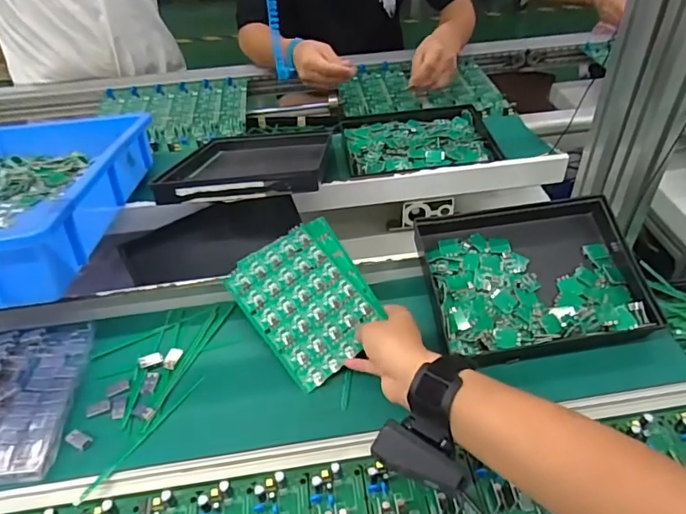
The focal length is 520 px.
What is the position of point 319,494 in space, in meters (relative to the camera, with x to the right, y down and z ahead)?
(-0.020, 0.204, 0.446)

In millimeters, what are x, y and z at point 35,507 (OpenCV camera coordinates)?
(-260, 213, 448)

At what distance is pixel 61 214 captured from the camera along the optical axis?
0.49m

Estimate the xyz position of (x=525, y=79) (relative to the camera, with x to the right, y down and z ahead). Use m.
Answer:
(0.616, -0.598, 1.712)

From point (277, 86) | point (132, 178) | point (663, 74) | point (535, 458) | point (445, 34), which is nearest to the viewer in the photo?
point (535, 458)

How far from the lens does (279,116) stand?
3.721 ft

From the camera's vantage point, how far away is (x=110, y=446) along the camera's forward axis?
1.586 ft

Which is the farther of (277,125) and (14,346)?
(277,125)

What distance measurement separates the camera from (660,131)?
53.9 centimetres

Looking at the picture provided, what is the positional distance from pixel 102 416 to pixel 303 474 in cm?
20.5

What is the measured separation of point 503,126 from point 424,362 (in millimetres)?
601

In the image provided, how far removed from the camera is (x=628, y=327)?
522mm

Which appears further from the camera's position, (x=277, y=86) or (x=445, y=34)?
(x=277, y=86)

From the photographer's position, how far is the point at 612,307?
537 millimetres

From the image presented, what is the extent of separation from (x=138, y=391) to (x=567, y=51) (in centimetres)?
112.9

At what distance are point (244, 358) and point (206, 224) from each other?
24.3cm

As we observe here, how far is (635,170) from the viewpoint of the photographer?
579mm

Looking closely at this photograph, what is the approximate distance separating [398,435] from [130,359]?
313mm

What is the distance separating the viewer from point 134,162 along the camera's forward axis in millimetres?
748

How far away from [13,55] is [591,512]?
50.58 inches

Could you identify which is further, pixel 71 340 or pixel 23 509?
pixel 71 340

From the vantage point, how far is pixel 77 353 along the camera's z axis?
0.55m

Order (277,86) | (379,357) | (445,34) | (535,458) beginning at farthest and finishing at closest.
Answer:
(277,86), (445,34), (379,357), (535,458)
